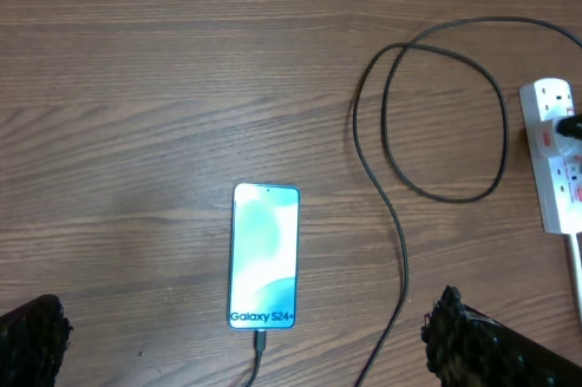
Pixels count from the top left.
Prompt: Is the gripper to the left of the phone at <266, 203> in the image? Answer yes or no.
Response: Yes

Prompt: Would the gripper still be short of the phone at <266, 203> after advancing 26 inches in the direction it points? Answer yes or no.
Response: No

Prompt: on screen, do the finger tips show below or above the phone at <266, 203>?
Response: Below

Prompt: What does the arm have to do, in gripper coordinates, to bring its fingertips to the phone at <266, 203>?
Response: Right: 0.5 inches, then down: 5.5 inches, then forward: 12.1 inches

